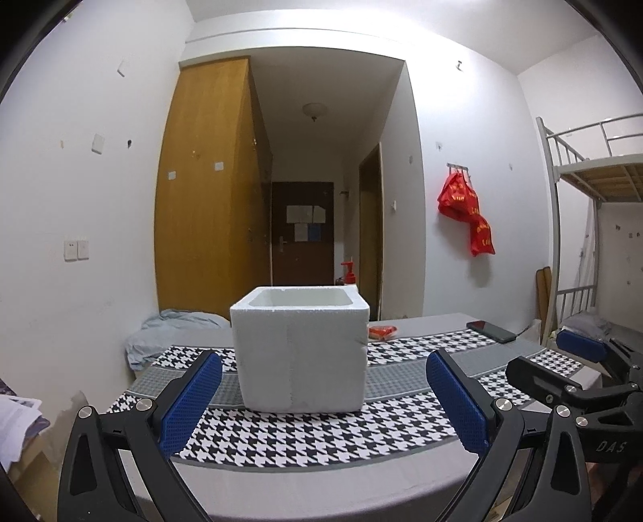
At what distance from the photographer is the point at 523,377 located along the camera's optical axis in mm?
98

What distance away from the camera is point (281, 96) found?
2.024 m

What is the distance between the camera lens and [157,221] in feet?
4.586

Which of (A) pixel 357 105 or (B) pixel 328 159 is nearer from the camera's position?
(A) pixel 357 105

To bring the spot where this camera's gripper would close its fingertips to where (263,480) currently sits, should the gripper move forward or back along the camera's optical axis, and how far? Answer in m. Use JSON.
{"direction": "forward", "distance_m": 0.062}

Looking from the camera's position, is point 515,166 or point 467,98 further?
point 515,166

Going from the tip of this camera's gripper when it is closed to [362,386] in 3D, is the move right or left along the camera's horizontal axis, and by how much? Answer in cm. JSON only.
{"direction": "right", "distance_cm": 5.4}

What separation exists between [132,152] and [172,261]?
791mm

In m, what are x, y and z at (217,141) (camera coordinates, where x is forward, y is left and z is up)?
(1.376, 0.716, 0.935)

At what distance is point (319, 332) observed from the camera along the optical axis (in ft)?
0.992

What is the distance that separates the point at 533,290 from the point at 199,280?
9.225ft

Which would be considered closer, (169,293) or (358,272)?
(169,293)

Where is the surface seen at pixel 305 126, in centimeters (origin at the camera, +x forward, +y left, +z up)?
(283.3, 23.6, 203.2)

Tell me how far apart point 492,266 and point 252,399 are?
6.391 ft

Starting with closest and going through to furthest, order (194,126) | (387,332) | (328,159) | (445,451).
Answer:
1. (445,451)
2. (387,332)
3. (194,126)
4. (328,159)

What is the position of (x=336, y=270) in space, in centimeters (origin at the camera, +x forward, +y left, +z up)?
(416.9, -21.5, 16.2)

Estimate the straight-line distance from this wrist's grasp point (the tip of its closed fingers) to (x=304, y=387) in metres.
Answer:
0.215

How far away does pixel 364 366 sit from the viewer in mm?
313

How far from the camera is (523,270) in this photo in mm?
1668

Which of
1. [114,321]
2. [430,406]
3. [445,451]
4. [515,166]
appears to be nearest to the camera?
[445,451]

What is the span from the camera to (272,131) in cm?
293.6

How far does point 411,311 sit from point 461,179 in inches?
40.69

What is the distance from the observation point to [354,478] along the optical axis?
19.9cm

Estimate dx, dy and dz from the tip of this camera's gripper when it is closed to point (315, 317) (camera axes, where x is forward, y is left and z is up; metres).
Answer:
(0.169, 0.010, -0.011)

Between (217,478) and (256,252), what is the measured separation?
250.1cm

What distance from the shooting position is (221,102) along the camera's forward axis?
4.360ft

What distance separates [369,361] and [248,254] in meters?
1.843
